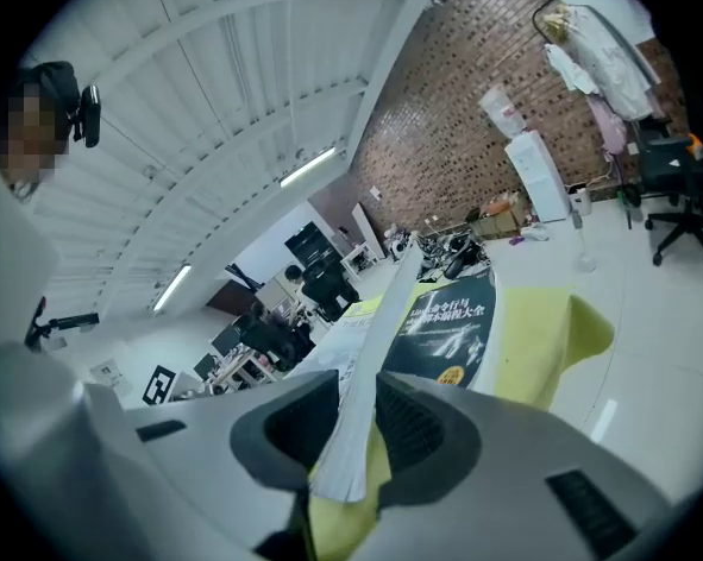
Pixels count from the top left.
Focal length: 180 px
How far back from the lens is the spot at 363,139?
2.99 meters
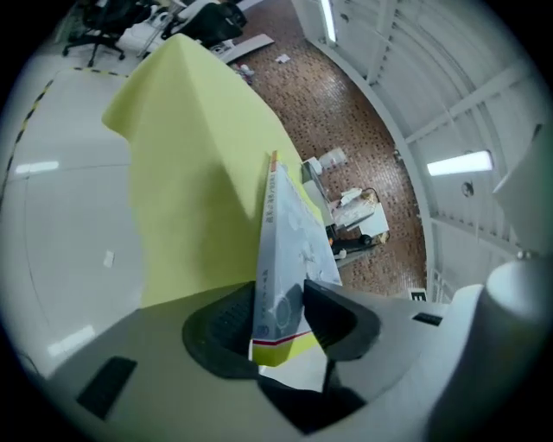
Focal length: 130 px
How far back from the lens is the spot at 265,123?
0.31 meters
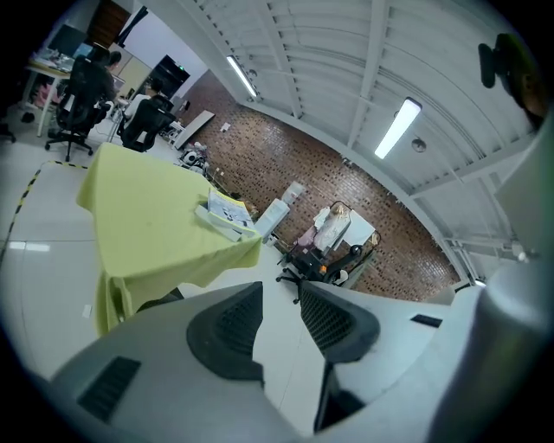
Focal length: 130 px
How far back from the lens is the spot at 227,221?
0.43 meters
